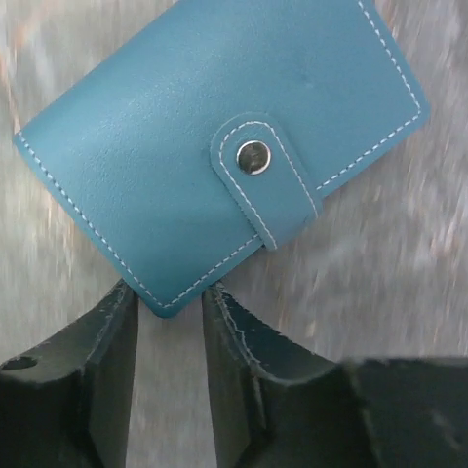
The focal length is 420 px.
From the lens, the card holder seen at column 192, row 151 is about 11.7 cm away.
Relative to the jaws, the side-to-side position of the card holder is 0.7 cm to the right.
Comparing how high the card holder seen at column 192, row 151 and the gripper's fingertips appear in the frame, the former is higher.
